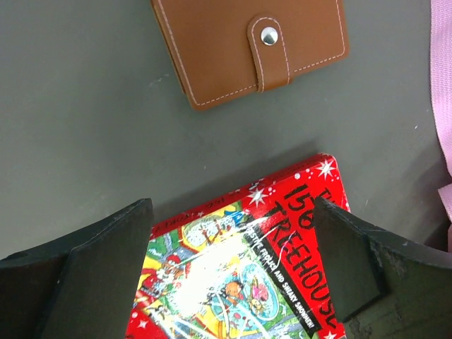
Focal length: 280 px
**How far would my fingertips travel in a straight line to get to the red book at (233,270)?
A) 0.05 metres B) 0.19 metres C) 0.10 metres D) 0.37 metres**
A

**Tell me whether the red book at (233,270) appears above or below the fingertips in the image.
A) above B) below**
B

